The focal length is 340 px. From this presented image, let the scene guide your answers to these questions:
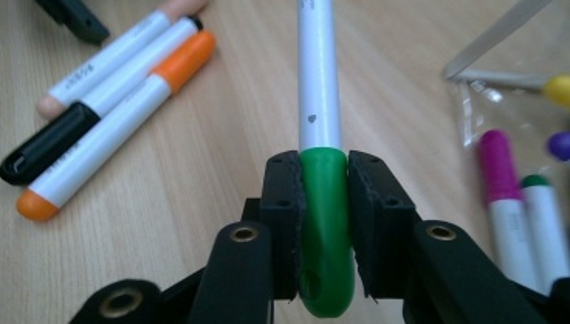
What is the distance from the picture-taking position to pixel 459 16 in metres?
0.266

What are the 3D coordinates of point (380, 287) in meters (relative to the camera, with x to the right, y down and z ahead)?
(0.023, 0.030, 0.080)

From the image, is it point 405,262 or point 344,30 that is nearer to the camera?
point 405,262

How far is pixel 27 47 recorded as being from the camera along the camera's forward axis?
0.660ft

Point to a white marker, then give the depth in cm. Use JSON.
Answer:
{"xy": [319, 86], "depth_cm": 12.5}

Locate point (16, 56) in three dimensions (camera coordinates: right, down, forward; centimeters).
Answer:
(-15.6, -6.1, 19.7)

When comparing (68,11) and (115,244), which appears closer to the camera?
(115,244)

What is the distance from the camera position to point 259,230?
0.240ft

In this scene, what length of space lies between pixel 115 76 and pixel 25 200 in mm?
74

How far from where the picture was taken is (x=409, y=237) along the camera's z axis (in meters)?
0.075

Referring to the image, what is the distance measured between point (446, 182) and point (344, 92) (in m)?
0.082

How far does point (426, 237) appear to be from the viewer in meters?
0.069

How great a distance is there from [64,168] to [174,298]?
12.0 centimetres

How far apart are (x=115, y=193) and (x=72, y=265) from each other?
36 millimetres

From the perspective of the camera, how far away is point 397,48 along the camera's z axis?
0.239m

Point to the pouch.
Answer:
(539, 16)

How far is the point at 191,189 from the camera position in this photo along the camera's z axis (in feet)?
0.560

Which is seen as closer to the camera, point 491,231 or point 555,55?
point 491,231

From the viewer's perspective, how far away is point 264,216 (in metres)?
0.077
